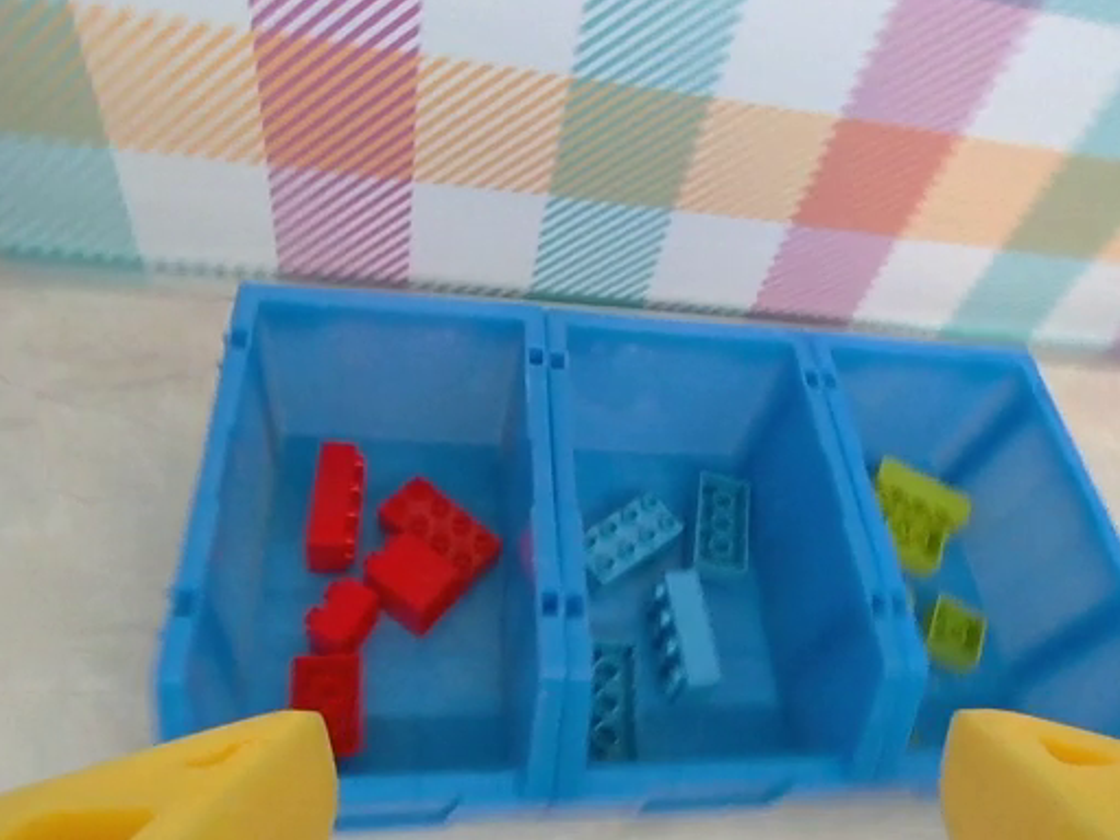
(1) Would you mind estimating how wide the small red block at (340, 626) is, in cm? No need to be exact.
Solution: around 3 cm
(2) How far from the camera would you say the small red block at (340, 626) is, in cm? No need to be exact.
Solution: around 41 cm
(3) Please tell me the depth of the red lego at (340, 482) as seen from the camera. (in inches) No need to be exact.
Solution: around 18 in
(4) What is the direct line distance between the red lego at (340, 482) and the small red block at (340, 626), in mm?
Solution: around 82 mm
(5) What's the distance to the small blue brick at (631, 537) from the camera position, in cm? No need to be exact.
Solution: around 49 cm
